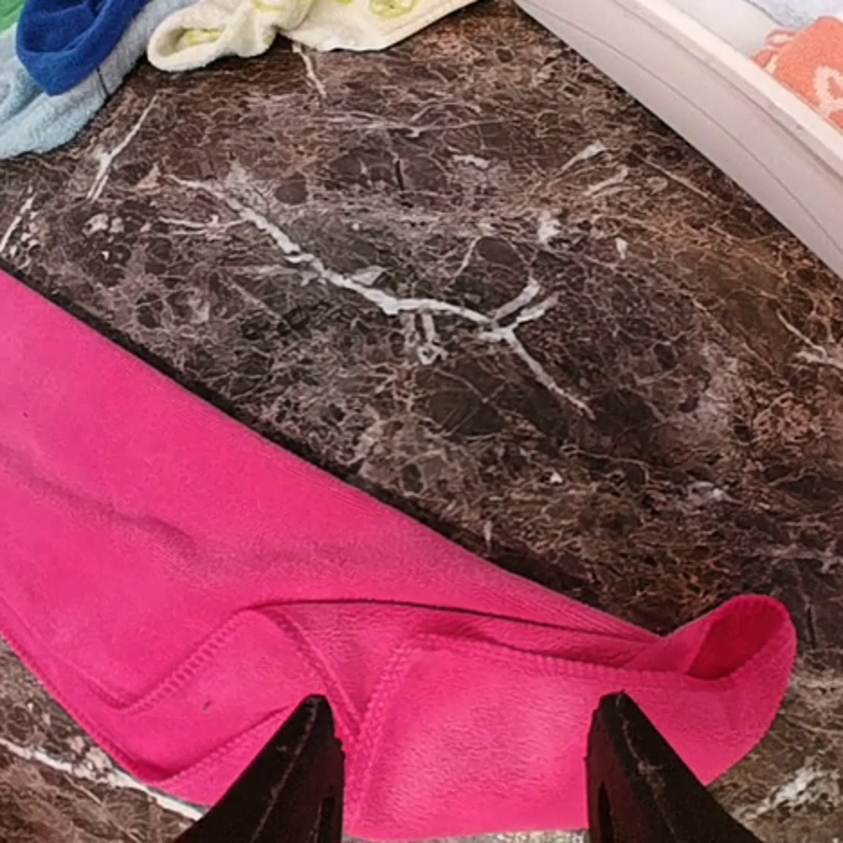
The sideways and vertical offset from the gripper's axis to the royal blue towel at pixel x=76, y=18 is 9.0 inches to the left and 7.2 inches up.
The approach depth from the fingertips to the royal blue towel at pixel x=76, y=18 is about 10.8 inches.
